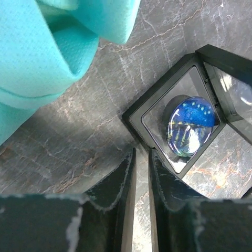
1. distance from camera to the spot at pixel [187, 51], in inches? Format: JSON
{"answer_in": 6.3}
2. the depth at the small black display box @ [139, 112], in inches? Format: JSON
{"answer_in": 5.5}
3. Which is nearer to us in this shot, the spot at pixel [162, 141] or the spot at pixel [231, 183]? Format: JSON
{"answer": "spot at pixel [162, 141]"}
